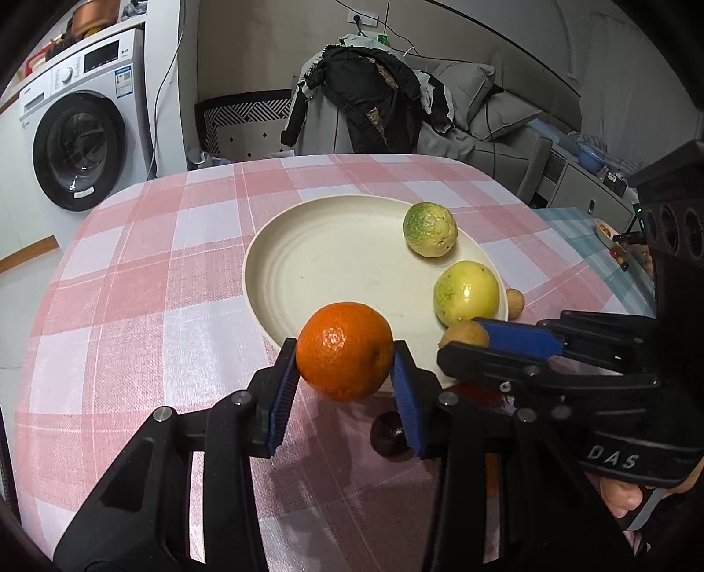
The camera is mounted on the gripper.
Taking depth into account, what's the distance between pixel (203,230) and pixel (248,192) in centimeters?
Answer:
8.5 centimeters
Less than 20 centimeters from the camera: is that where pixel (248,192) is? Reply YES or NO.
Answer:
NO
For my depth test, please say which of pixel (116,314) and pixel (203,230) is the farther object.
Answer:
pixel (203,230)
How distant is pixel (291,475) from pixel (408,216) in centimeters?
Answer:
20.9 centimeters
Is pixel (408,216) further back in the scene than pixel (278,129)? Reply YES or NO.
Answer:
NO
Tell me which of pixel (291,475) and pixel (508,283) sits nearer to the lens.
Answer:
pixel (291,475)
